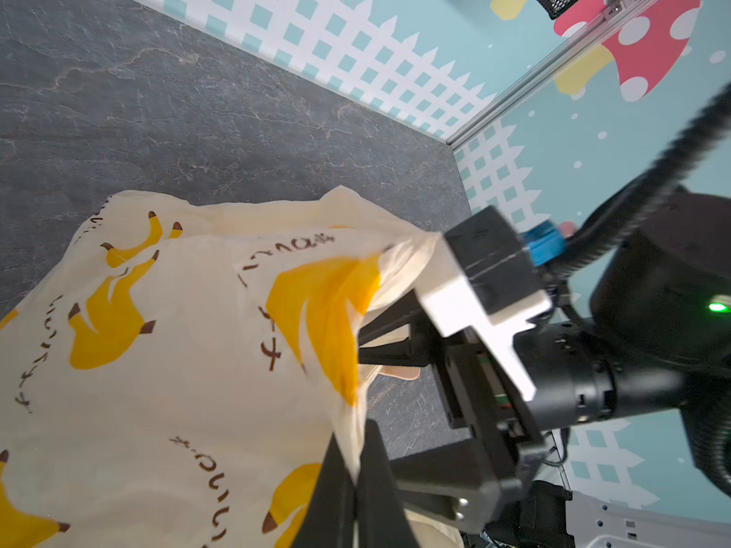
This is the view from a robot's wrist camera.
Find the depth of the surface at (617, 371).
[1] 17.8 centimeters
[2] 9.8 centimeters
=> [1] 17.8 centimeters
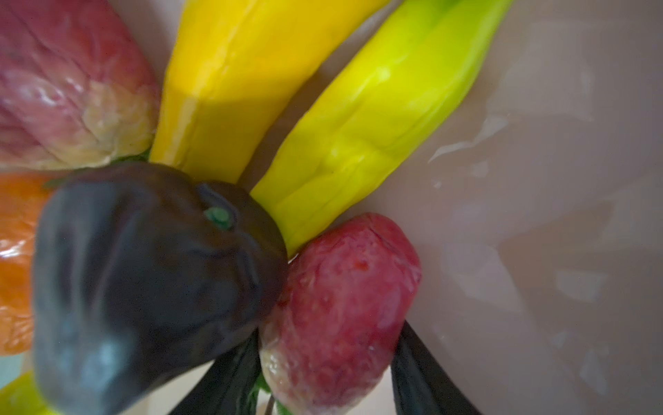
Find the depth of the surface at (566, 180).
[1] 2.2 centimeters
[2] 3.8 centimeters
[3] 6.7 centimeters
=> [3] 6.7 centimeters
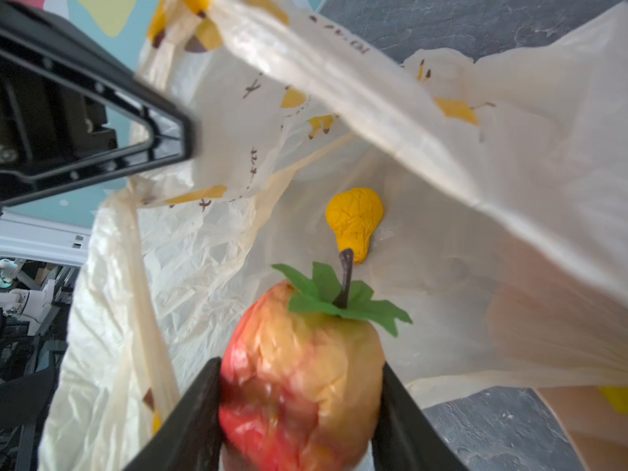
Find the depth of the surface at (285, 290).
[1] 14.5 centimeters
[2] 38.2 centimeters
[3] 23.6 centimeters
[4] 8.9 centimeters
=> [4] 8.9 centimeters
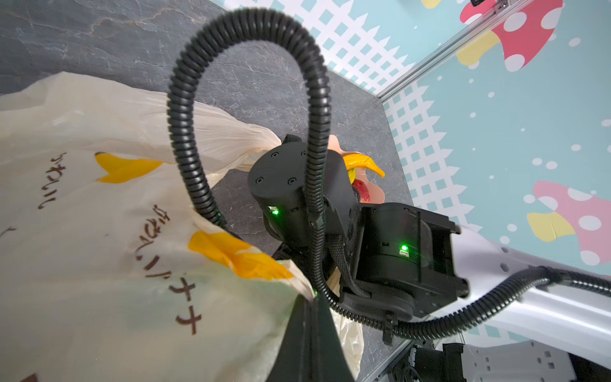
Find the depth of the surface at (411, 69).
[1] 148.6 centimeters
[2] 79.3 centimeters
[3] 42.3 centimeters
=> [2] 79.3 centimeters
